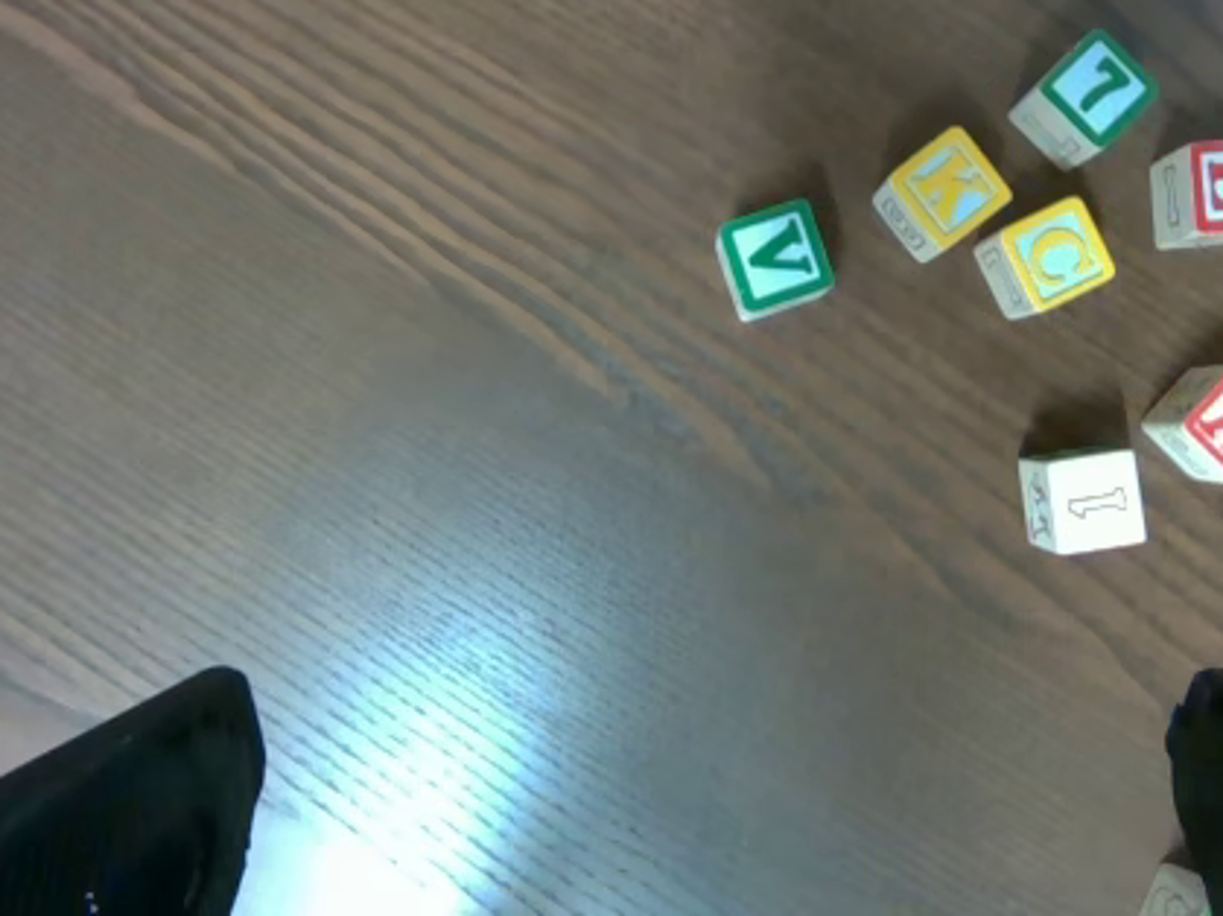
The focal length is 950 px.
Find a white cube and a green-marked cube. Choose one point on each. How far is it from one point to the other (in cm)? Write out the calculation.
White cube: pixel (1081, 482), depth ≈ 30.3 cm
Green-marked cube: pixel (774, 261), depth ≈ 30.2 cm
Gap in the image plane ≈ 12.1 cm
Depth gap = 30.3 - 30.2 = 0.1 cm
Total distance = sqrt(gap in the image plane^2 + depth gap^2) = sqrt(12.1^2 + 0.1^2) = 12.1 cm
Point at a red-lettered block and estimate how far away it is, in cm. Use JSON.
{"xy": [1221, 424], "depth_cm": 30.5}
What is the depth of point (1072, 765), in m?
0.332
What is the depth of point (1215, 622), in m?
0.334
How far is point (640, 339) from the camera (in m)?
0.332
